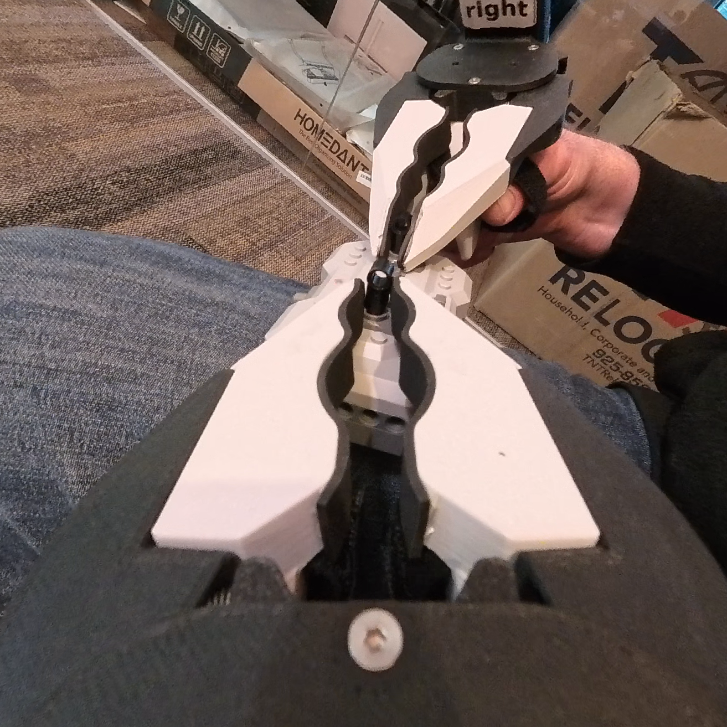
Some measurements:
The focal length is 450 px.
Question: Which one's nearer, pixel (433, 351) or the black peg @ (376, 287)? Use a full sentence.
Answer: In the depth comparison of pixel (433, 351) and the black peg @ (376, 287), the closer one is pixel (433, 351).

Question: Which one's nearer, the thigh @ (78, 345) or pixel (372, 102)? Use a full sentence.
Answer: In the depth comparison of the thigh @ (78, 345) and pixel (372, 102), the closer one is the thigh @ (78, 345).

Question: Which one's nearer, pixel (377, 349) or pixel (326, 354)? Use a full sentence.
Answer: In the depth comparison of pixel (377, 349) and pixel (326, 354), the closer one is pixel (326, 354).

Question: Which one's nearer, pixel (508, 229) or pixel (283, 407)? Use a full sentence.
Answer: In the depth comparison of pixel (508, 229) and pixel (283, 407), the closer one is pixel (283, 407).

Question: Give the depth of pixel (369, 290) relative to the camera. Roughly is fine. Use a full sentence.
Answer: The range from the camera to pixel (369, 290) is 6 inches.

